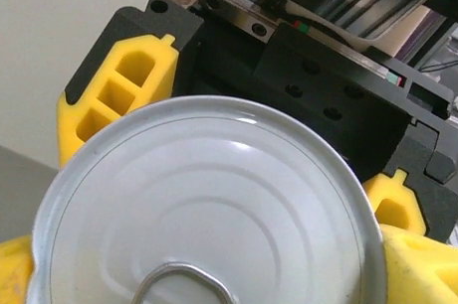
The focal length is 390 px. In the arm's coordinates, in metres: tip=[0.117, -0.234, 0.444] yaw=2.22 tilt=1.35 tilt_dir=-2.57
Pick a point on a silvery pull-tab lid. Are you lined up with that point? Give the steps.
Silvery pull-tab lid: at (206, 210)
Going straight down, the gripper lands at: (209, 250)
Offset right in the picture ≈ -0.007 m
Offset up in the picture ≈ -0.001 m
Picture right, in the arm's axes = (cos(yaw), sin(yaw)) = (cos(2.22), sin(2.22)) = (-0.605, 0.797)
Picture up, in the arm's axes = (-sin(yaw), cos(yaw)) = (-0.797, -0.605)
Move = offset right * picture right + offset up * picture up = -0.007 * (-0.605, 0.797) + (-0.001) * (-0.797, -0.605) = (0.005, -0.005) m
Goal = tip + move = (0.117, -0.234) + (0.005, -0.005) = (0.122, -0.239) m
Length of the move = sqrt(0.005^2 + (-0.005)^2) = 0.007 m
Lined up (within 0.02 m)? 0.007 < 0.02, so yes
